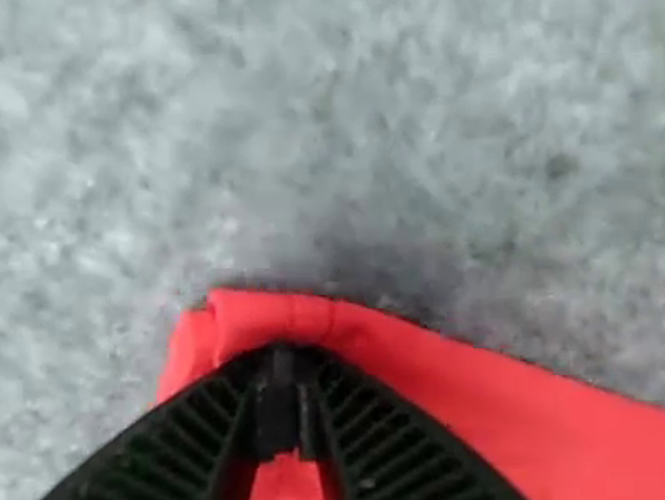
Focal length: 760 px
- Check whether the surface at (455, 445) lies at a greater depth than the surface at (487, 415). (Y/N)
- N.
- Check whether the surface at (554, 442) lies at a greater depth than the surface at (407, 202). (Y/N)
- Y.
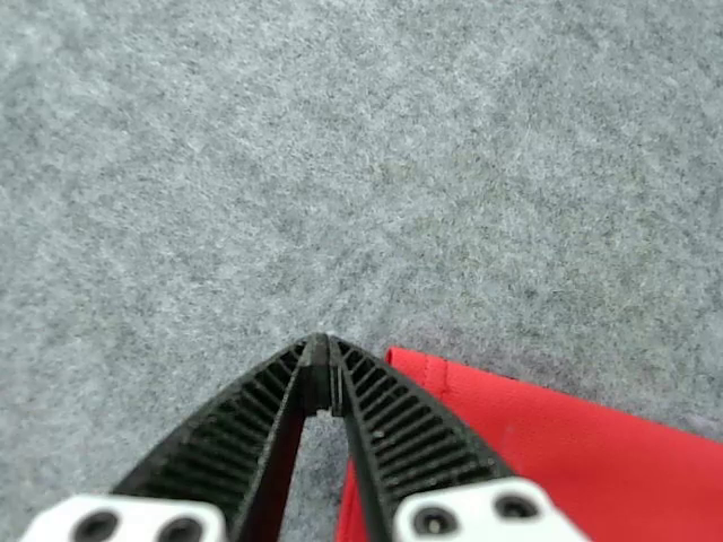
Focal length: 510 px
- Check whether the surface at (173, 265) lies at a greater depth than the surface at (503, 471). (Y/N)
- Y.
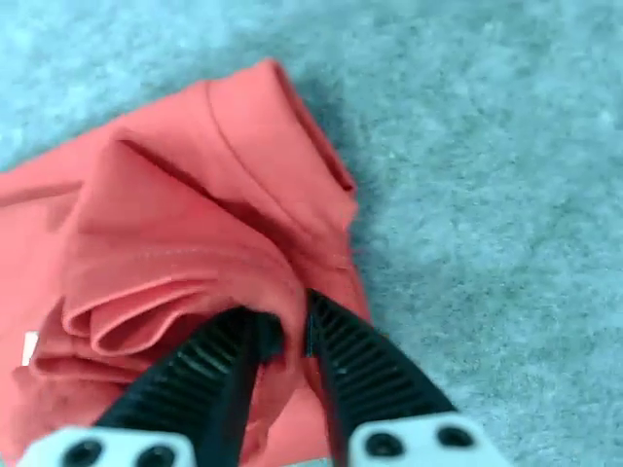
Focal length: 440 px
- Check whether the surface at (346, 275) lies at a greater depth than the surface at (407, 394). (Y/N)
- Y.
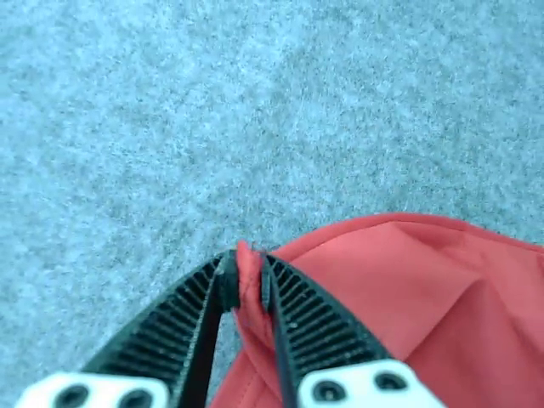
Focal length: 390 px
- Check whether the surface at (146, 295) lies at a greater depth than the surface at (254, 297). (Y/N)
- Y.
